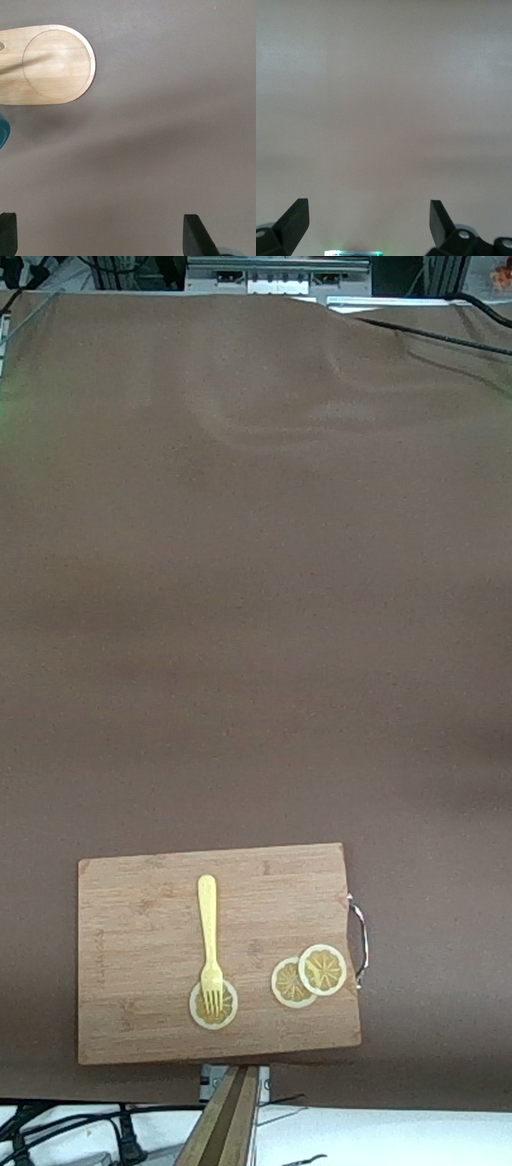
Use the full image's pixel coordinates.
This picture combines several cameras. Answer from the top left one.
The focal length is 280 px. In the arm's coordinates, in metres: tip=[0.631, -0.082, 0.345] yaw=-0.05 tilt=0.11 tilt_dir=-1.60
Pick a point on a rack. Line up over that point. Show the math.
Rack: at (36, 66)
Where the gripper would land: (112, 107)
Error right in the image ≈ -0.130 m
Error up in the image ≈ 0.077 m
Image right, in the arm's axes = (cos(yaw), sin(yaw)) = (cos(-0.05), sin(-0.05)) = (0.999, -0.050)
Image up, in the arm's axes = (-sin(yaw), cos(yaw)) = (0.050, 0.999)
Move = error right × image right + error up × image up = -0.130 × (0.999, -0.050) + 0.077 × (0.050, 0.999) = (-0.126, 0.083) m
New position = tip + move = (0.631, -0.082) + (-0.126, 0.083) = (0.505, 0.001) m
Distance to move = √((-0.126)² + 0.083²) = 0.151 m
Lined up before the move (within 0.02 m)? 0.151 ≥ 0.02, so no
